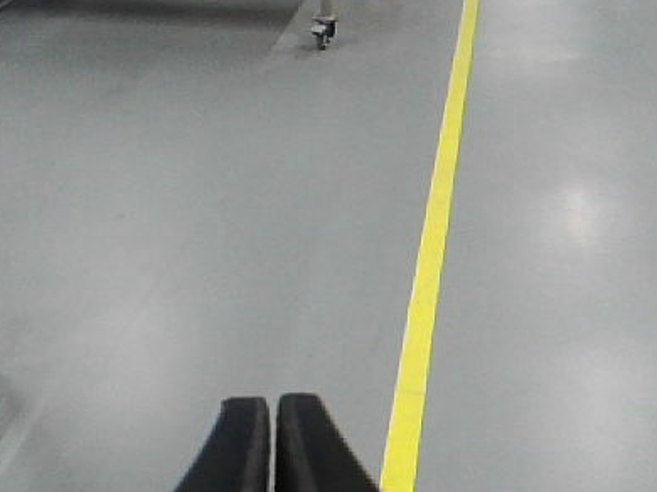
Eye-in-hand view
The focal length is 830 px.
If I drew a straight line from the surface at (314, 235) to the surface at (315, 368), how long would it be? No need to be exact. Approx. 0.5 meters
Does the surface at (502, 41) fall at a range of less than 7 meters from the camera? Yep
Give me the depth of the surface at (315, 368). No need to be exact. Approx. 1.6 meters
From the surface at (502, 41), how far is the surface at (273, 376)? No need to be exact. Approx. 1.9 meters
